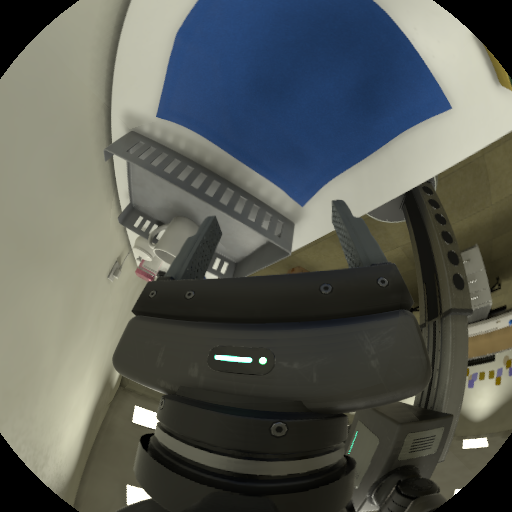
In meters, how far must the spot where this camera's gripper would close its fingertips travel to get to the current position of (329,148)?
0.12

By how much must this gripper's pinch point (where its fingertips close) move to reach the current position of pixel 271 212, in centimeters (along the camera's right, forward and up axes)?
(1.1, 15.0, 3.9)

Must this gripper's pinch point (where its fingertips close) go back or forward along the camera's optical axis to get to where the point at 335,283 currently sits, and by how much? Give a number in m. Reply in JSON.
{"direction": "back", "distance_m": 0.090}

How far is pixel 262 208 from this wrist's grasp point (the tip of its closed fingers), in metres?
0.15

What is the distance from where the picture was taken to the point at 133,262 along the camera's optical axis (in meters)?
0.93

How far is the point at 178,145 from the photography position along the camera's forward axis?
0.774ft

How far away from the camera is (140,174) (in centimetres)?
30.3

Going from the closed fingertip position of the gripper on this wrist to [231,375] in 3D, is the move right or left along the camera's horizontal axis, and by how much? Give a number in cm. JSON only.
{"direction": "left", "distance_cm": 2.1}

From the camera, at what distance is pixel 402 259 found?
147.1 cm

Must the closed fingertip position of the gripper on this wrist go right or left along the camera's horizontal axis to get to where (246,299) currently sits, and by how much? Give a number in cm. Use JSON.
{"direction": "left", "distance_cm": 1.7}

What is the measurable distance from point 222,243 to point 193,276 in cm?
34.4

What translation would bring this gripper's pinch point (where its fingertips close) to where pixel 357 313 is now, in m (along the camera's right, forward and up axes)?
(0.016, -0.100, -0.049)

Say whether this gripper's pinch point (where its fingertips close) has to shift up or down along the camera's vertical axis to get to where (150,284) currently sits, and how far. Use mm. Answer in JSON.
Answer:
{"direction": "down", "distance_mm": 45}

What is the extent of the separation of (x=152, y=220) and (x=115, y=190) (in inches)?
5.75

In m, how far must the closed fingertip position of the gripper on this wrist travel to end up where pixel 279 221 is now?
0.16

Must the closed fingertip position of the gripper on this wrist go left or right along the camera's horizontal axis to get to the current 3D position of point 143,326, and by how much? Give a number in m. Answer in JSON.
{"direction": "left", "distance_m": 0.058}

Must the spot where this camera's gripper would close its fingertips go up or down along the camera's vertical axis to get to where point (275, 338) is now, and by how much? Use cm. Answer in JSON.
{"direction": "down", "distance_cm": 5.4}

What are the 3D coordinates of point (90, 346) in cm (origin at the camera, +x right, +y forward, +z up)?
(-78.7, 56.8, -43.0)

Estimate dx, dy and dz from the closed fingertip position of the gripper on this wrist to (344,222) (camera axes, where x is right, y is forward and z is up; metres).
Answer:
(0.041, -0.043, -0.011)

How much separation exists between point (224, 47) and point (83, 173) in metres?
0.32
